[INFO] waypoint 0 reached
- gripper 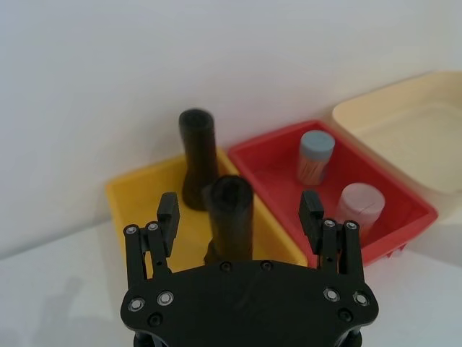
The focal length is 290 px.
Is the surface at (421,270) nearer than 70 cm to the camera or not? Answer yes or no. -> yes
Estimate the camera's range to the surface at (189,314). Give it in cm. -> 9.9 cm
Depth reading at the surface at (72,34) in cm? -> 27.4 cm
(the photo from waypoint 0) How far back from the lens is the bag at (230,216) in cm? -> 24.5 cm
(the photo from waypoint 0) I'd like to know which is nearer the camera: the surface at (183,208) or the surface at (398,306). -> the surface at (398,306)
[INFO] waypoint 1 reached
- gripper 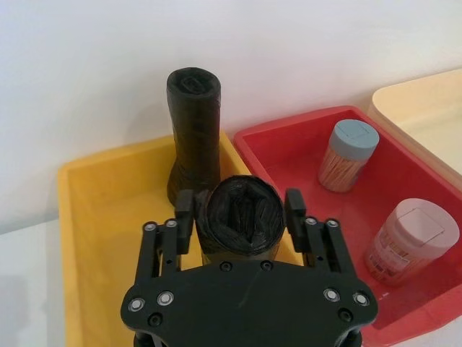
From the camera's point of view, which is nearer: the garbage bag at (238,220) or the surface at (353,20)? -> the garbage bag at (238,220)
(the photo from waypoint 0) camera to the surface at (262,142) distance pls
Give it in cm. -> 48.3 cm
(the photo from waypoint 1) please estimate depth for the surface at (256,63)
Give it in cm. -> 30.7 cm
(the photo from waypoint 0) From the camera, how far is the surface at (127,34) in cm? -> 29.5 cm
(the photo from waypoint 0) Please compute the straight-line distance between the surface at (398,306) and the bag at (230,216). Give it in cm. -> 27.3 cm
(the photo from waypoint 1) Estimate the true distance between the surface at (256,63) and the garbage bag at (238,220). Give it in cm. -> 21.1 cm
